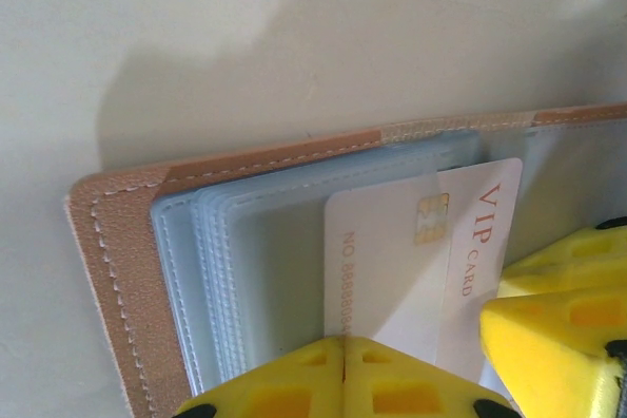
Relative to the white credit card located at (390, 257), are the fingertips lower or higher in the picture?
lower
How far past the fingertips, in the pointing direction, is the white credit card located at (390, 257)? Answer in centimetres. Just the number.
0.9
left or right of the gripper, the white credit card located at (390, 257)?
right
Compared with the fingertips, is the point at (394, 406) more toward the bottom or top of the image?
bottom
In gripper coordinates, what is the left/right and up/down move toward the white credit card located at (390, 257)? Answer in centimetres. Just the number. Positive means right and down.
1.0, -2.2
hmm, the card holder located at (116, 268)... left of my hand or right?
left
